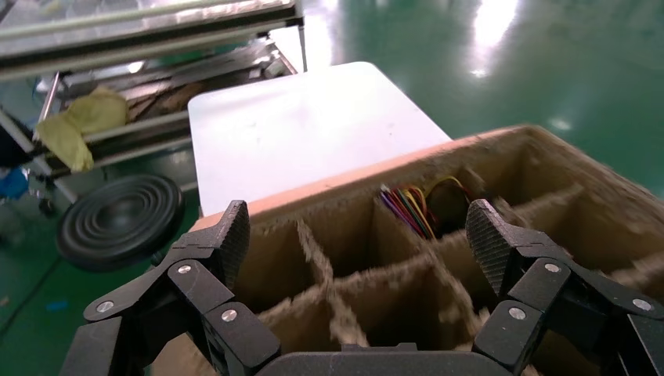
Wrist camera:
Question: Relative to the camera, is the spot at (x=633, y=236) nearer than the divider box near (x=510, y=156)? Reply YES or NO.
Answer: YES

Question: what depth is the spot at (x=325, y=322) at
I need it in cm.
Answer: 25.2 centimetres from the camera.

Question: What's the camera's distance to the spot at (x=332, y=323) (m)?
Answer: Its depth is about 0.238 metres.

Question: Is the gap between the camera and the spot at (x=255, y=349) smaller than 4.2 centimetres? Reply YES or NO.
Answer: NO

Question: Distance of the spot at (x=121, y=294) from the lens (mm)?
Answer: Its depth is about 90 millimetres.

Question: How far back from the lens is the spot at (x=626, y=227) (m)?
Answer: Roughly 0.276 metres from the viewpoint.

